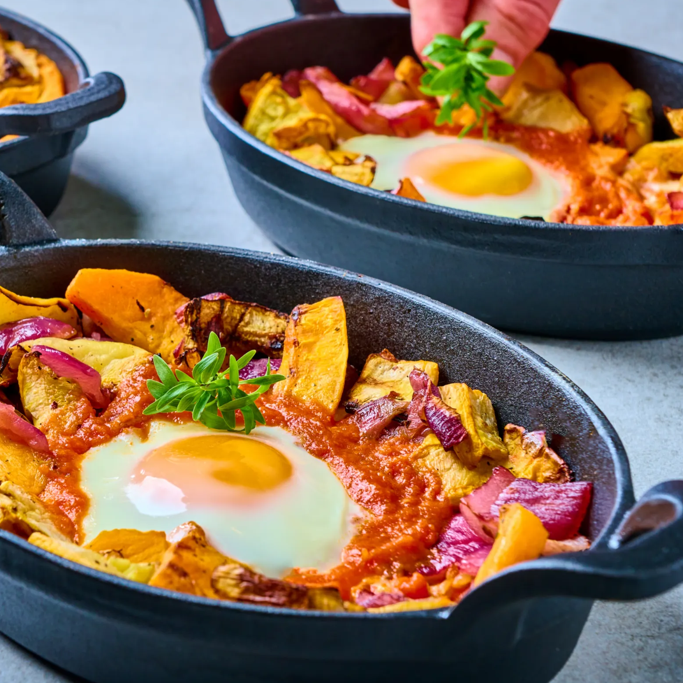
Depth estimate for the black cast iron oval pan at column 270, row 638, please. Measure in cm. Number only.

39.1

does the shakshuka dish at column 221, row 447 exceed 100 centimetres in distance from the camera

No.

Please compare the surface at column 677, row 553 and the charred vegetable piece at column 316, row 354 and say which is nearer to the camera.

surface at column 677, row 553

Which has more distance from the camera: the surface at column 250, row 513 or the surface at column 266, row 303?

surface at column 266, row 303

How far into the scene is the surface at column 257, row 481, counting from the camera, in cm? Number only.

45.8

